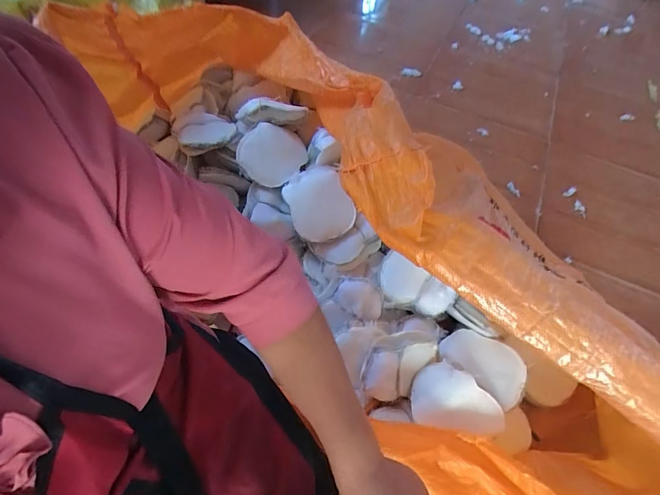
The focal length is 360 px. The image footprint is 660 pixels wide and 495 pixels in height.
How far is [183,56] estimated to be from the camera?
81.8cm

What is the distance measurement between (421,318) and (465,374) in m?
0.154

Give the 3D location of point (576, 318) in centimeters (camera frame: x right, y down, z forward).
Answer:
(27.9, 8.0, 41.4)

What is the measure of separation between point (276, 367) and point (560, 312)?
323mm

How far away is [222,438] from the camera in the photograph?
394mm

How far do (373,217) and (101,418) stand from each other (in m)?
0.328

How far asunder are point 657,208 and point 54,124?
5.475 feet

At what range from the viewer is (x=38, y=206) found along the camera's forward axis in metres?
0.188

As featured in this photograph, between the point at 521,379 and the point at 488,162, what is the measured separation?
2.956 ft

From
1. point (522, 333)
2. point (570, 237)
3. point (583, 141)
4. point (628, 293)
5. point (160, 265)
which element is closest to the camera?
point (160, 265)

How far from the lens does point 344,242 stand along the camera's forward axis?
836 millimetres

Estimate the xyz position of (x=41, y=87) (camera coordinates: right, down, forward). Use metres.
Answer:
(-0.150, -0.083, 0.188)

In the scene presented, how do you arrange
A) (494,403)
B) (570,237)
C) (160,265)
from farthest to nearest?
1. (570,237)
2. (494,403)
3. (160,265)

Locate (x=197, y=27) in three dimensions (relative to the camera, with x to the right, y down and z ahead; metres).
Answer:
(-0.280, -0.467, 0.771)

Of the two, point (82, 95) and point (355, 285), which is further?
point (355, 285)

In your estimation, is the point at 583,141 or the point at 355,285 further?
the point at 583,141

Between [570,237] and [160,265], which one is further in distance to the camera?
[570,237]

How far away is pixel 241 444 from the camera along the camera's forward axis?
395mm

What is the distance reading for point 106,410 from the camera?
0.800 feet

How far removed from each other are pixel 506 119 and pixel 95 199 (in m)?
1.590

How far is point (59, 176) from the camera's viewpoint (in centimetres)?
19.3

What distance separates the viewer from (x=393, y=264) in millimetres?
844

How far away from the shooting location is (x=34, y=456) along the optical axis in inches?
7.59
